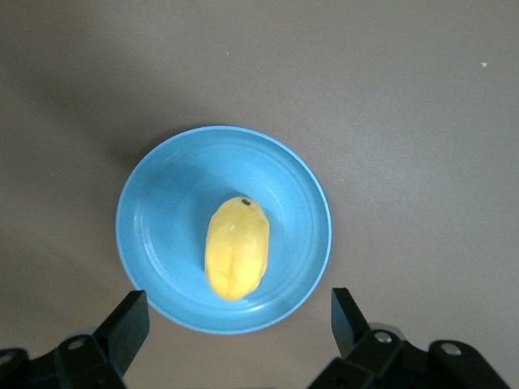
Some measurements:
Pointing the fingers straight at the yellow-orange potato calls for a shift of 0.8 centimetres left and 1.0 centimetres up.
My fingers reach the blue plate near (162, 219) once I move 8.2 centimetres left, 2.2 centimetres up and 13.7 centimetres forward.
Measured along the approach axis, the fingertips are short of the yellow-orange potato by 8.2 centimetres.
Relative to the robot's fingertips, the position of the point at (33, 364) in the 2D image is lower.
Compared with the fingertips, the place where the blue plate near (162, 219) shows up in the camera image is higher.
